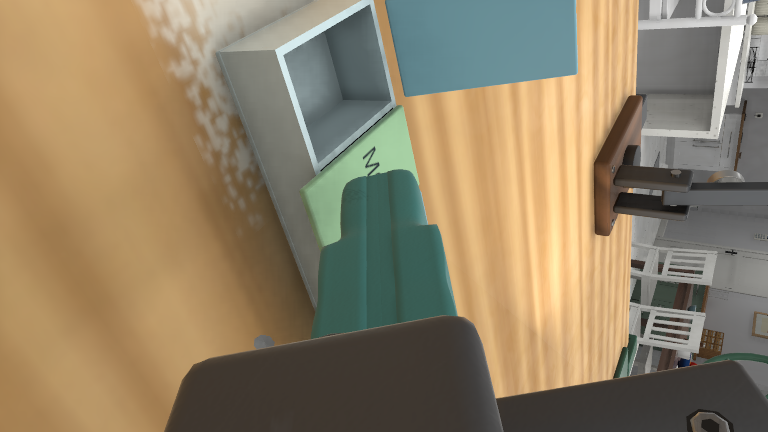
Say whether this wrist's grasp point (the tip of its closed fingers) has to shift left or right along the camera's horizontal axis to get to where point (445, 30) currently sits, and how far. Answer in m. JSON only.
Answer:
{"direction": "right", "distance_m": 0.020}

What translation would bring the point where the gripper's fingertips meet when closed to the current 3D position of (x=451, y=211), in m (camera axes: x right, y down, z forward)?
(0.038, -0.002, 0.165)

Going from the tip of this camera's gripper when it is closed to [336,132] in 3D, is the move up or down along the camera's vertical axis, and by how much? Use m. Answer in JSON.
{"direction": "up", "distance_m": 0.029}

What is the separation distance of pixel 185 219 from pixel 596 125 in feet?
1.710

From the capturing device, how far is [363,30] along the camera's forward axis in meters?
0.196

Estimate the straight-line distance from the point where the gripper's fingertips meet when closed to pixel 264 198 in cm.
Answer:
5.7

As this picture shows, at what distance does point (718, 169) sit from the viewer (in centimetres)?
788.0

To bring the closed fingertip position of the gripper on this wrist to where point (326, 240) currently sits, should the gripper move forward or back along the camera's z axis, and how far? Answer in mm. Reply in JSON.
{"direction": "forward", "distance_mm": 22}

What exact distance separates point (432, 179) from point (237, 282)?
0.457ft

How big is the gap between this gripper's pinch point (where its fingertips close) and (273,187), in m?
0.053

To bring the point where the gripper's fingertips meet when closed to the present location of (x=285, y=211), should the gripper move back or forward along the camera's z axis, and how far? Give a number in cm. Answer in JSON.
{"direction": "forward", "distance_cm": 3.9}

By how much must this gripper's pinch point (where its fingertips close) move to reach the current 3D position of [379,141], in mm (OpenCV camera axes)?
(-3, -26, 40)

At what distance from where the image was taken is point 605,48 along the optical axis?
58.0 cm

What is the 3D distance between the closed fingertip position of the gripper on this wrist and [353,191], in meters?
0.018

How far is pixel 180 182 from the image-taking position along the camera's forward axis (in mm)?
165

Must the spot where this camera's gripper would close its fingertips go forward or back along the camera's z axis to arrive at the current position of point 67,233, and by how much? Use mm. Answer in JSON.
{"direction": "back", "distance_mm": 19}

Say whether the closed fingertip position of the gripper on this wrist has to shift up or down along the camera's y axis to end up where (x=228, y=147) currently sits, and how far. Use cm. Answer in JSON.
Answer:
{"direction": "up", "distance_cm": 2.2}

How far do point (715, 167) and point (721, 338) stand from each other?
2611mm

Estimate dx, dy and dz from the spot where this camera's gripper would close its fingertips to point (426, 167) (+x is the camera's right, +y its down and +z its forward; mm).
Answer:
(21, -25, 133)

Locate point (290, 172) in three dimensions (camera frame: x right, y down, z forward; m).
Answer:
(-0.031, -0.014, 0.183)
